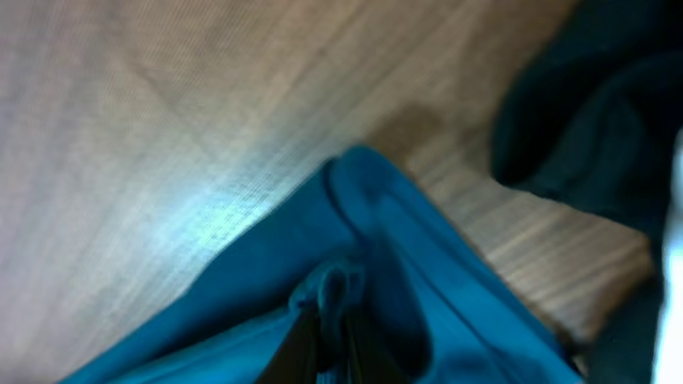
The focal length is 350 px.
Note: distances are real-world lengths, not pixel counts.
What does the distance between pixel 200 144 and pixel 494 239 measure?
16.0 centimetres

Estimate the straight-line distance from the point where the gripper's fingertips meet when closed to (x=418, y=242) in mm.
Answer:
76

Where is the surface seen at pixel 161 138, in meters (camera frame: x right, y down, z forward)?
(-0.104, -0.031, 0.203)

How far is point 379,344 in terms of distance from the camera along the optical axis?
0.221ft

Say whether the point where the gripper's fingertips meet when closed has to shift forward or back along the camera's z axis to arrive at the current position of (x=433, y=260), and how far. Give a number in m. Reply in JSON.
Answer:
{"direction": "forward", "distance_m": 0.065}

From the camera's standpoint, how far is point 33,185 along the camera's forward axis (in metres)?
0.26

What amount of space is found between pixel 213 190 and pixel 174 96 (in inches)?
2.21

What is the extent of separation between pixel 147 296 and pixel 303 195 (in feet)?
0.53

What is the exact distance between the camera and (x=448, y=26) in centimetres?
13.5

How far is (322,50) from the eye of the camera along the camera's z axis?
155 mm

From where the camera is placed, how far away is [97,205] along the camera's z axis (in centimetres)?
24.1

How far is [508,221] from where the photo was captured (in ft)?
0.49

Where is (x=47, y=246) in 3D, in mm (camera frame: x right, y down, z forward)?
(-237, 46, 279)

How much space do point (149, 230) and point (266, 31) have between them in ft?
0.50

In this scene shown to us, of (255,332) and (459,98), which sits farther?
(255,332)

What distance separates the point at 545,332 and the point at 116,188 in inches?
10.29

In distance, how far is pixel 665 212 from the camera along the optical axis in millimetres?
114

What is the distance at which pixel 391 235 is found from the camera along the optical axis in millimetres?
163

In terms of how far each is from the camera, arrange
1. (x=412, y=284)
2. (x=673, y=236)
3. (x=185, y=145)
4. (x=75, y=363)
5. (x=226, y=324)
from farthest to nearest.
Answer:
(x=75, y=363) > (x=226, y=324) > (x=185, y=145) > (x=412, y=284) > (x=673, y=236)

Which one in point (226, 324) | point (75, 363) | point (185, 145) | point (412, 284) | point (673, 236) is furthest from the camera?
point (75, 363)

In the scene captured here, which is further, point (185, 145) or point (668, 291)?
point (185, 145)

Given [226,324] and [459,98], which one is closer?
[459,98]

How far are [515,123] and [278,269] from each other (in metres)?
0.14

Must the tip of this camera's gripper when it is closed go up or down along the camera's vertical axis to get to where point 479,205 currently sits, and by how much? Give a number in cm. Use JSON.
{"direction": "up", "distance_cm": 2.9}

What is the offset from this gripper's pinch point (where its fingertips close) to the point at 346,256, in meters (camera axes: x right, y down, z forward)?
(0.004, -0.002, 0.081)

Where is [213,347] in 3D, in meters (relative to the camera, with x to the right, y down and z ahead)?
(-0.082, 0.103, 0.228)

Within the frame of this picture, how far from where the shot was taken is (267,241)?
19.5 centimetres
